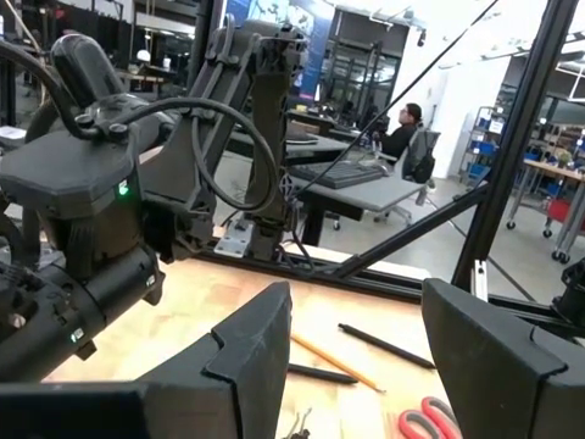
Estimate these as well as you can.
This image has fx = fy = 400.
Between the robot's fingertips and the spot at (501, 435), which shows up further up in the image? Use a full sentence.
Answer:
In the image, the robot's fingertips appear further up.
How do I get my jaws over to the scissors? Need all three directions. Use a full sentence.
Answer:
The gripper-frame move from the fingertips to the scissors is 116 mm to the right, 290 mm down and 233 mm forward.
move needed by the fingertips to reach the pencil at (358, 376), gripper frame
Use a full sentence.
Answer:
I can touch the pencil at (358, 376) with my fingertips by moving 39 mm to the right, 281 mm down and 290 mm forward.
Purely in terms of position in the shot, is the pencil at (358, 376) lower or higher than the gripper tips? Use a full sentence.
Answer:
The pencil at (358, 376) is lower in the shot.
